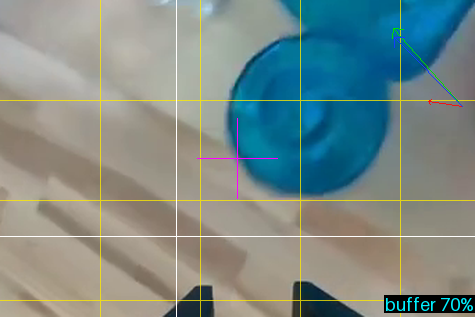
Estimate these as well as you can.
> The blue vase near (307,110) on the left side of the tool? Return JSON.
{"answer": false}
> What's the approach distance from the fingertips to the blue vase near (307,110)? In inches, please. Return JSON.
{"answer_in": 2.4}
